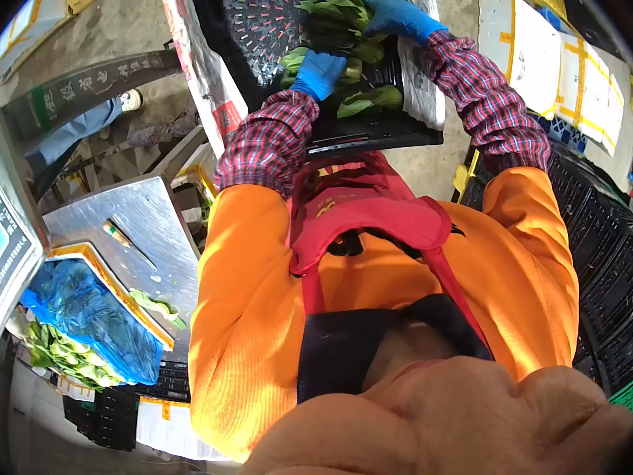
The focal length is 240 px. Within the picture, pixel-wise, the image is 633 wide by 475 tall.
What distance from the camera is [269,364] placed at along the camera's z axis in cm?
14.5

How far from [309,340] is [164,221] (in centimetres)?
44.5

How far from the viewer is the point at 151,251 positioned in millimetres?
504

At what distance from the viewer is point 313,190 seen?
0.490 meters

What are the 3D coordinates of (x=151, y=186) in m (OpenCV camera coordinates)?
(-0.321, -0.104, 0.388)

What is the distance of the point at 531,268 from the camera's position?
0.510ft

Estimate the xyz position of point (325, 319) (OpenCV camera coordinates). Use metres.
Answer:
(0.007, 0.059, 0.170)

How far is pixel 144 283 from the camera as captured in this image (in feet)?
1.921

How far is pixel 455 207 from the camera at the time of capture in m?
0.268

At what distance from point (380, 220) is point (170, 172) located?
0.413 metres

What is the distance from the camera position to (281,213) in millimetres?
258

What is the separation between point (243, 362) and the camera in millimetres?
139

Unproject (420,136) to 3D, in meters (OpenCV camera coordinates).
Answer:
(0.187, -0.181, 0.380)

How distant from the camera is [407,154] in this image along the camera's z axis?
1.269 meters

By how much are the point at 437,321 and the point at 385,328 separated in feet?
0.142
